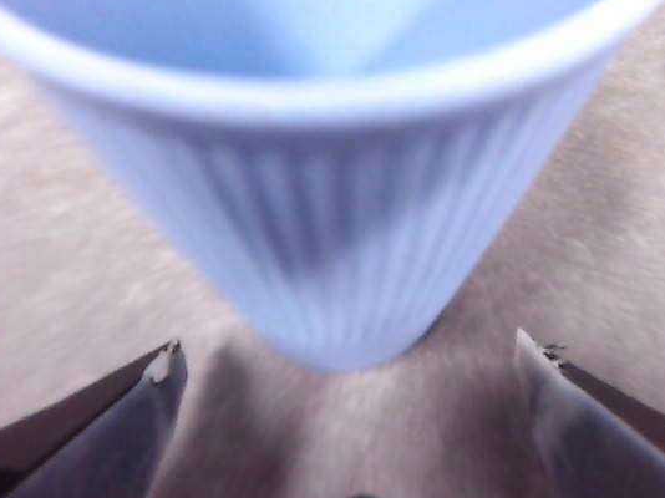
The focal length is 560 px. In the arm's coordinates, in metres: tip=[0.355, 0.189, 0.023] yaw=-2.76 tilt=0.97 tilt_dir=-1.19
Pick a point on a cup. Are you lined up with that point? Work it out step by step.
Cup: at (321, 199)
Where the gripper would land if lowered straight down: (354, 355)
Error right in the picture ≈ -0.005 m
Error up in the picture ≈ -0.021 m, after correcting for the viewing angle (in raw pixels, the point is above the landing spot)
Picture right, in the arm's axes = (cos(yaw), sin(yaw)) = (cos(-2.76), sin(-2.76)) = (-0.928, -0.372)
Picture up, in the arm's axes = (-sin(yaw), cos(yaw)) = (0.372, -0.928)
Move = error right × picture right + error up × picture up = -0.005 × (-0.928, -0.372) + (-0.021) × (0.372, -0.928) = (-0.003, 0.021) m
Target = tip + move = (0.355, 0.189) + (-0.003, 0.021) = (0.352, 0.210) m
Length of the move = √((-0.003)² + 0.021²) = 0.021 m
Lined up (within 0.02 m)? 0.021 ≥ 0.02, so no
